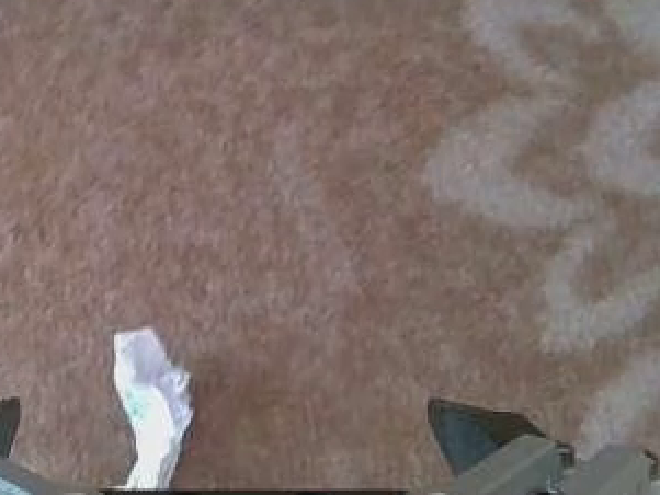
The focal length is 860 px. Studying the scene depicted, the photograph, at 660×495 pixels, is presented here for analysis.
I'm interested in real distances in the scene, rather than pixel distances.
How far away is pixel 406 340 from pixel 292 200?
0.054m

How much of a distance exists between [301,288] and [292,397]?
0.106ft

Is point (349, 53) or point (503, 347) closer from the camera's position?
point (503, 347)

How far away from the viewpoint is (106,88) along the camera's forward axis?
0.903ft

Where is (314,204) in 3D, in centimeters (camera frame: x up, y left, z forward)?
(1.3, 0.5, 26.5)

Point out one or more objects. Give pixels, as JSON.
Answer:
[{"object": "white paper scrap", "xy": [148, 406]}]

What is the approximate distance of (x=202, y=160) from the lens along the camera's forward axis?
268 millimetres

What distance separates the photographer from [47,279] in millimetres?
246

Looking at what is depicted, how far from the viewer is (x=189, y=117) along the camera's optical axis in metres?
0.273

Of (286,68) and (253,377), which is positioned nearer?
(253,377)

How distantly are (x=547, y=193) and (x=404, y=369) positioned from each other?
7.2 centimetres

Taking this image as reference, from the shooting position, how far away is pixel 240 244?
0.845 feet

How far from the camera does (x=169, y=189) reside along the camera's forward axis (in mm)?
262

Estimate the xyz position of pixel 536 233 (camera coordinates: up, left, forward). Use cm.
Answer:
(0.4, -6.0, 26.8)

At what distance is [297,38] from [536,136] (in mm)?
83

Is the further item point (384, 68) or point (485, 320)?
point (384, 68)

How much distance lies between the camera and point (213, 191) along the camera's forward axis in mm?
264

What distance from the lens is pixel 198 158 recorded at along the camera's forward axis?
0.268m
